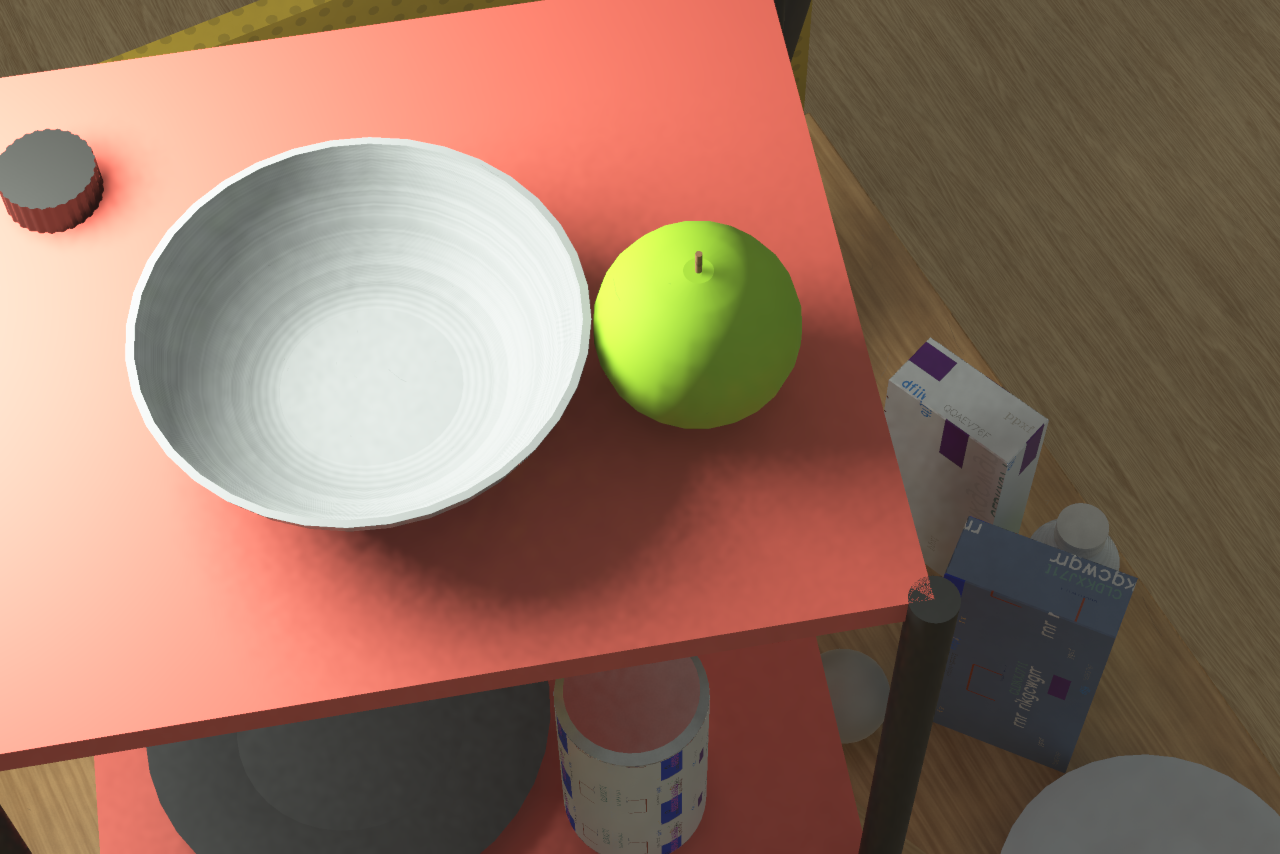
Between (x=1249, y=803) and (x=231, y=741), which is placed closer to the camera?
(x=231, y=741)

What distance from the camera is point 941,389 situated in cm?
136.8

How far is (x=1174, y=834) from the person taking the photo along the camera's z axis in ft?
4.608

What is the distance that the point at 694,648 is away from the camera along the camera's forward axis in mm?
835

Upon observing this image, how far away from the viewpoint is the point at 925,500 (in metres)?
1.444

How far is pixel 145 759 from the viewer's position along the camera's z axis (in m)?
1.116

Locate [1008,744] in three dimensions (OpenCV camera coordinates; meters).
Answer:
(0.222, 0.192, 1.430)

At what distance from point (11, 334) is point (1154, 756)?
2.576 ft

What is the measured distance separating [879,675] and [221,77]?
0.623m

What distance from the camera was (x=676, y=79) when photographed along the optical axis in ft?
3.137

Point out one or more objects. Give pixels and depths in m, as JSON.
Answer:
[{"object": "ball", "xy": [855, 692], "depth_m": 1.400}, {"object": "box", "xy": [1027, 642], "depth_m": 1.314}]

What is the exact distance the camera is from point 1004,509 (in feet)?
4.607

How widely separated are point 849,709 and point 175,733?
64.8cm

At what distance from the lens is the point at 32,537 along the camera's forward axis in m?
0.852

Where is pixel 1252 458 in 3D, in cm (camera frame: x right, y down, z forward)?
(58.6, 3.0, 226.8)

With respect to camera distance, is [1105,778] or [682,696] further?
[1105,778]

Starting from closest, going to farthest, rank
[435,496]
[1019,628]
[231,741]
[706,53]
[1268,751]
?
[435,496], [706,53], [231,741], [1019,628], [1268,751]

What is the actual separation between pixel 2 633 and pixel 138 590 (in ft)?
0.161
